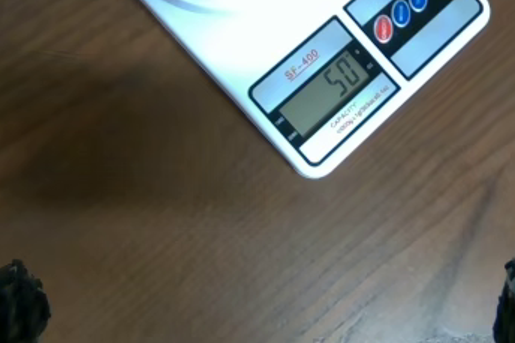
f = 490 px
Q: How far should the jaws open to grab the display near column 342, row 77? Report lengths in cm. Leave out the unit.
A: 2.0
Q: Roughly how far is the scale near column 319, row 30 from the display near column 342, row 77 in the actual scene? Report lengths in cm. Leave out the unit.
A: 2.9
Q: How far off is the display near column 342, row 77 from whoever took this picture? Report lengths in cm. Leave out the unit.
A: 26.8
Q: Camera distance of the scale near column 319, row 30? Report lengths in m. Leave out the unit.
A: 0.269
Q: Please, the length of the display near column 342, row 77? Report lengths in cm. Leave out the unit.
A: 5.1
